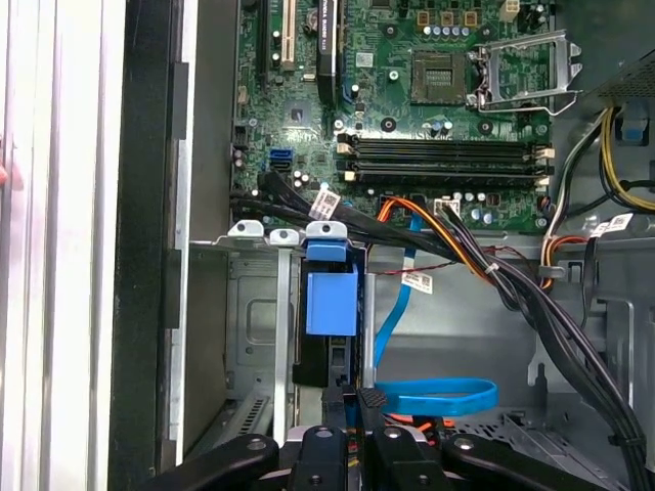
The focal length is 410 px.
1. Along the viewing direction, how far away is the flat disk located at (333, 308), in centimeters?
The camera is separated from the flat disk located at (333, 308) by 17.3 centimeters.
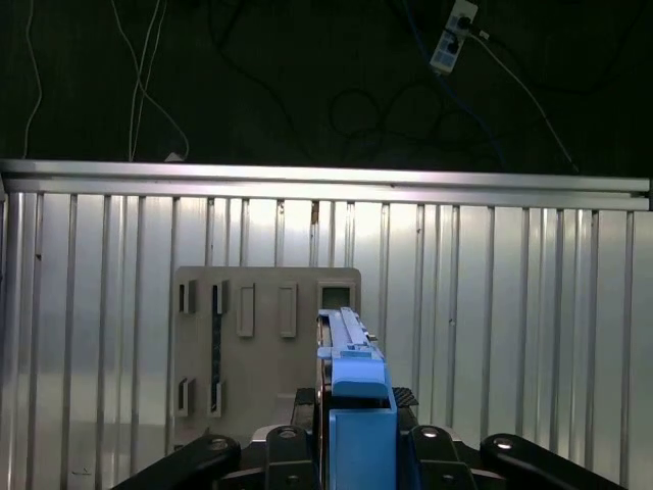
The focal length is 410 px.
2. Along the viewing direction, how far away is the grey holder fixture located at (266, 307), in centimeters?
The camera is separated from the grey holder fixture located at (266, 307) by 44.8 centimeters.
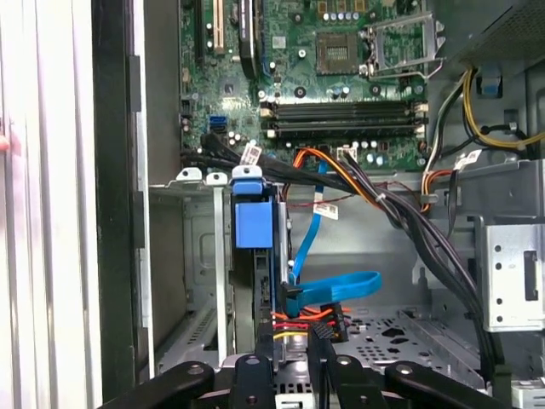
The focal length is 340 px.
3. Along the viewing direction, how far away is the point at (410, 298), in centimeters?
The camera is separated from the point at (410, 298) by 35.5 centimeters.
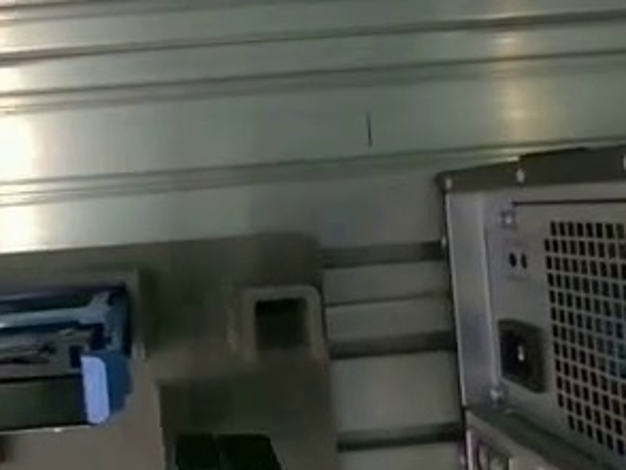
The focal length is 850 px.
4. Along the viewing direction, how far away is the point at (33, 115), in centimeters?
The camera is separated from the point at (33, 115) by 35.4 centimeters.
